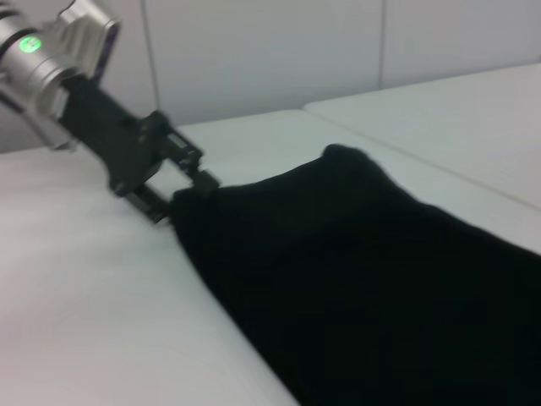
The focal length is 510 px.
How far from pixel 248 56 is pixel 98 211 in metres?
0.412

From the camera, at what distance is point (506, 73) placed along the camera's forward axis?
1.002 m

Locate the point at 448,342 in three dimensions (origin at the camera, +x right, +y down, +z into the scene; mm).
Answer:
(103, 82, 307)

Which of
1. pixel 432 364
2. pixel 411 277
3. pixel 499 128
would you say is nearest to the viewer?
pixel 432 364

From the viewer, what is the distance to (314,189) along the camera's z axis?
514 mm

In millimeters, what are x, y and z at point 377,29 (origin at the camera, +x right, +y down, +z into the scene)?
(173, -298, 878)

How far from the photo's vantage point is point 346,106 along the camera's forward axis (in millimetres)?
825

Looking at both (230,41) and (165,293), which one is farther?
(230,41)

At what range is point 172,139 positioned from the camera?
1.343 feet

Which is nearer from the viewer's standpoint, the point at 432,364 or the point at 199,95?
the point at 432,364

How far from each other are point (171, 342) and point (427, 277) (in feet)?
0.604

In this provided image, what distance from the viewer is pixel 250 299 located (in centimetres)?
34.9

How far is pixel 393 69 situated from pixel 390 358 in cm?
72.7

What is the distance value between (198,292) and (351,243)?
131mm

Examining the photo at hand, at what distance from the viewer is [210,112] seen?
0.816 m

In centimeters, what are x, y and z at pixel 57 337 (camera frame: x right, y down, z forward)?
(-13.8, 8.4, 32.6)

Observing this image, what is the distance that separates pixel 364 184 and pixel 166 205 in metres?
0.198

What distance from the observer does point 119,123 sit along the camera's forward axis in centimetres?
40.9

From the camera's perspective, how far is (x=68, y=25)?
45.8cm

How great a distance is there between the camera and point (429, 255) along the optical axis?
0.396 m

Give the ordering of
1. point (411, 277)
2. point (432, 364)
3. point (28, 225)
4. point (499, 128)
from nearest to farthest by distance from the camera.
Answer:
point (432, 364), point (411, 277), point (28, 225), point (499, 128)

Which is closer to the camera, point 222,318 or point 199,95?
point 222,318

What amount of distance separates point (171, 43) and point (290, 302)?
0.531 metres
